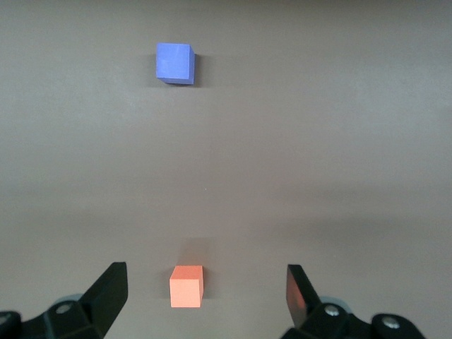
In which vertical direction, as seen in the image, should the gripper move to get farther from the orange block at [186, 280]?
=> Up
To open up space between the gripper and the orange block at [186, 280], which way should the gripper move sideways?
=> Right
Vertically in the frame, which direction is the orange block at [186, 280] from the blue block at [174, 68]: down or up?
=> Down
Lateral avoidance of the blue block at [174, 68]: which direction should the gripper move?
=> Right
